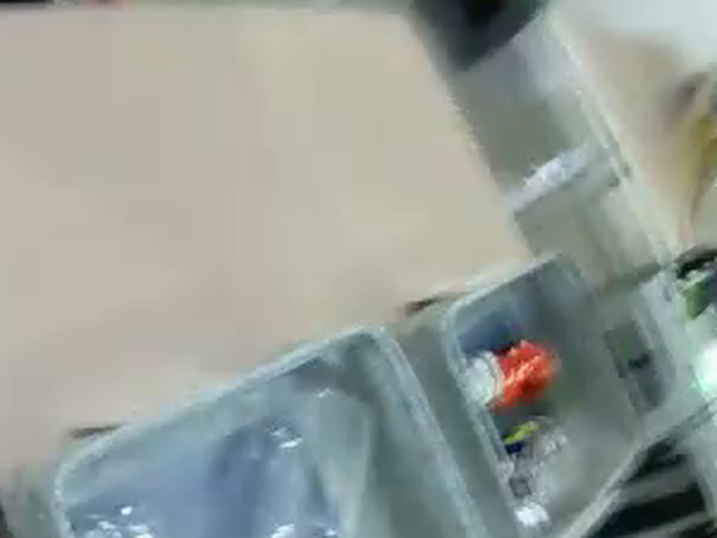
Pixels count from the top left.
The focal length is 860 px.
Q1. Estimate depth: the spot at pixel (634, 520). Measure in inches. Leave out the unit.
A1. 77.7

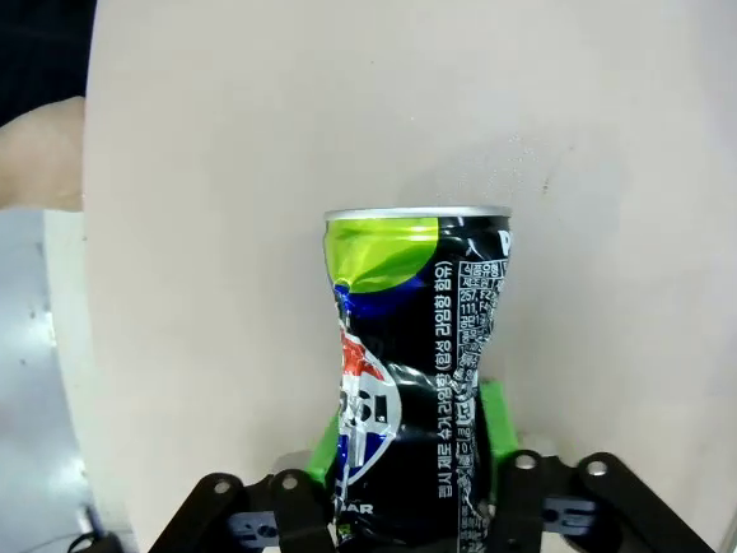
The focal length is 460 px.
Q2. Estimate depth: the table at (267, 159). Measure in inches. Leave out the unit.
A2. 5.9

